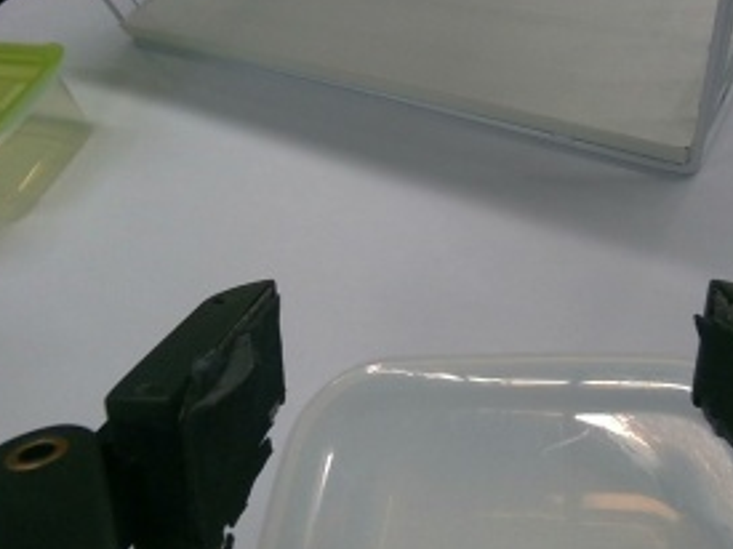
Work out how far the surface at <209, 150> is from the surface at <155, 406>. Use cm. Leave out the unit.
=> 29.4
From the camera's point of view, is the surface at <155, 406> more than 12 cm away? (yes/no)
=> No.
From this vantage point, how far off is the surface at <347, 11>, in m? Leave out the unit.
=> 0.348
